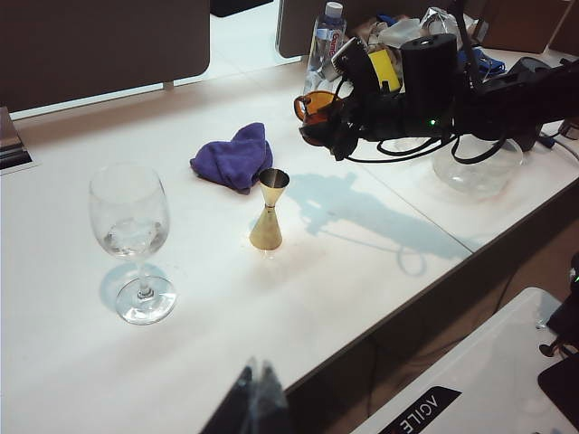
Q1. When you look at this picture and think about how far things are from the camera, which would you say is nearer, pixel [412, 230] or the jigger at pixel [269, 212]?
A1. the jigger at pixel [269, 212]

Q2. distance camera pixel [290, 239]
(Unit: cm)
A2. 66.4 cm

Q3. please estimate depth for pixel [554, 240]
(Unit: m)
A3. 1.815 m

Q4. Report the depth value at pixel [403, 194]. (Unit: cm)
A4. 78.4 cm

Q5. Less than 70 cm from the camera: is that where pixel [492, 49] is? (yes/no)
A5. no

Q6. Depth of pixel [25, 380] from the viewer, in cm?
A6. 45.7 cm

